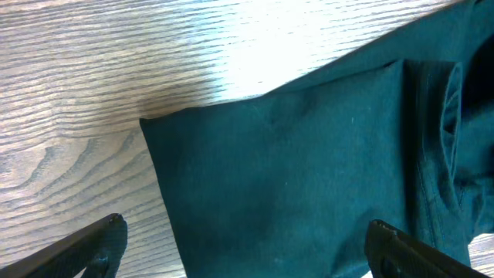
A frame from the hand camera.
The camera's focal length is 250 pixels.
Question: The gripper must shift which way to line up with the cloth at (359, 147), left or right?
Answer: right

Question: how far is the cloth in front of gripper along the direction its pointing
Answer: 0.12 m

